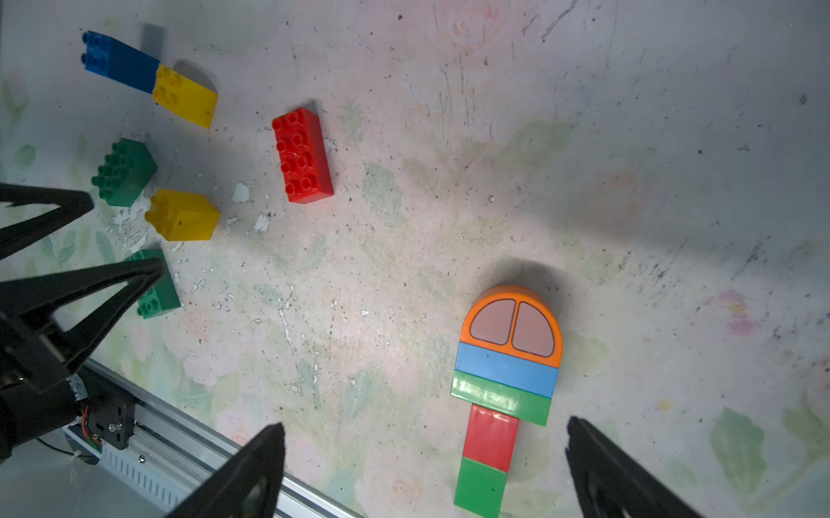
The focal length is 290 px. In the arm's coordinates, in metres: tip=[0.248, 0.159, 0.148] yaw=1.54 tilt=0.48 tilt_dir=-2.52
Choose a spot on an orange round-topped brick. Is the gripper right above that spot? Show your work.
Orange round-topped brick: at (511, 324)
Going straight down, the gripper lands at: (467, 335)
Error right in the picture ≈ 0.028 m
Error up in the picture ≈ 0.009 m
Picture right, in the arm's axes = (cos(yaw), sin(yaw)) = (cos(1.54), sin(1.54)) = (0.031, 1.000)
Picture up, in the arm's axes = (-sin(yaw), cos(yaw)) = (-1.000, 0.031)
Move = error right × picture right + error up × picture up = 0.028 × (0.031, 1.000) + 0.009 × (-1.000, 0.031) = (-0.008, 0.028) m
Goal = tip + move = (0.248, 0.159) + (-0.008, 0.028) = (0.240, 0.187) m
Length of the move = √((-0.008)² + 0.028²) = 0.029 m
Lined up (within 0.02 m)? 0.029 ≥ 0.02, so no
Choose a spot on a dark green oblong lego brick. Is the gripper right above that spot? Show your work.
Dark green oblong lego brick: at (480, 490)
Going straight down, the gripper lands at: (467, 335)
Error right in the picture ≈ 0.011 m
Error up in the picture ≈ -0.104 m
Picture right, in the arm's axes = (cos(yaw), sin(yaw)) = (cos(1.54), sin(1.54)) = (0.031, 1.000)
Picture up, in the arm's axes = (-sin(yaw), cos(yaw)) = (-1.000, 0.031)
Move = error right × picture right + error up × picture up = 0.011 × (0.031, 1.000) + (-0.104) × (-1.000, 0.031) = (0.104, 0.008) m
Goal = tip + move = (0.248, 0.159) + (0.104, 0.008) = (0.352, 0.167) m
Length of the move = √(0.104² + 0.008²) = 0.104 m
Lined up (within 0.02 m)? 0.104 ≥ 0.02, so no
